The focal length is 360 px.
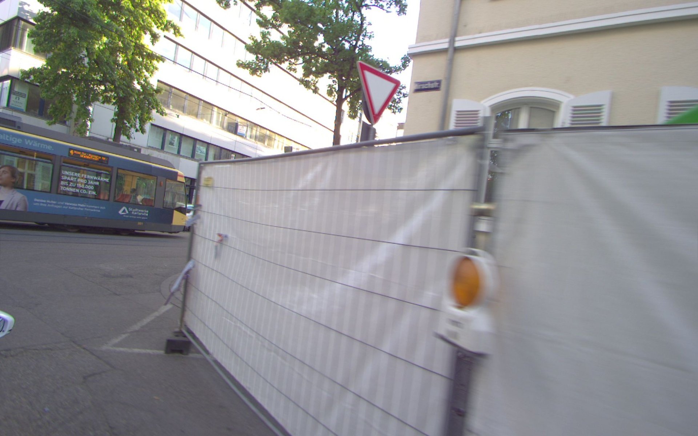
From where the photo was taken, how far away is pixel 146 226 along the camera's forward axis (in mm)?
14839

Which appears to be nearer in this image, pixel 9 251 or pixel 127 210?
pixel 9 251

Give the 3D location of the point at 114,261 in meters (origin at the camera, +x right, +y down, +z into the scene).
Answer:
(-5.80, 0.81, 8.81)

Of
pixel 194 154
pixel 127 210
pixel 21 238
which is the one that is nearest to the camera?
pixel 21 238

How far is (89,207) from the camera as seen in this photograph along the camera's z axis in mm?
13005

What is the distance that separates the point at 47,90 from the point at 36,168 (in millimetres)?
5822

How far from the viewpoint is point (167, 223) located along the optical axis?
15.7 m

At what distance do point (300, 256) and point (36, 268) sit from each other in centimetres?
719

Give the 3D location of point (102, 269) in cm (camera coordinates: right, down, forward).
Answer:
(-530, 85, 766)

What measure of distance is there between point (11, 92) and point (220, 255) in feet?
78.8

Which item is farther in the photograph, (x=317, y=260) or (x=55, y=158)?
(x=55, y=158)

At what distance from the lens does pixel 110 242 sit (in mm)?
12570

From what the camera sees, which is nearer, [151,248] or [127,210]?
[151,248]

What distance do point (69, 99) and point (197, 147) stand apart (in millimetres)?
11254

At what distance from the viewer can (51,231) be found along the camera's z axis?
1299 centimetres

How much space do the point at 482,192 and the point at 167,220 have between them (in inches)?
657

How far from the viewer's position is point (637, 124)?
3.52ft

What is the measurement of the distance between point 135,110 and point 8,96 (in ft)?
21.1

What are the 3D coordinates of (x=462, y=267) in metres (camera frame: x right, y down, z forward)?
(0.47, 0.16, 1.51)

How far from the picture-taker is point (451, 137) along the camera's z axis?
58.8 inches

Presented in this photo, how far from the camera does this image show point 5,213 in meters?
11.1

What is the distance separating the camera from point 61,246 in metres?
9.84

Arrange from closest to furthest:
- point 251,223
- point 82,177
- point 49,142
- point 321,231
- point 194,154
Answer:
point 321,231, point 251,223, point 49,142, point 82,177, point 194,154
